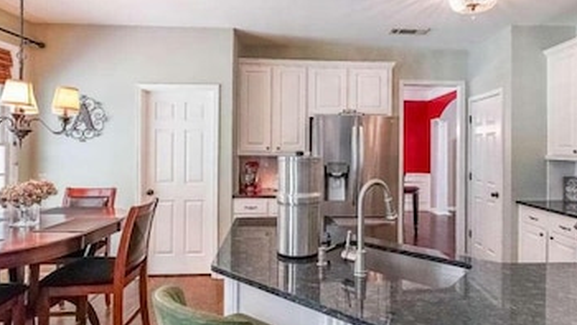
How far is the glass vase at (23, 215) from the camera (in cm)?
266.7
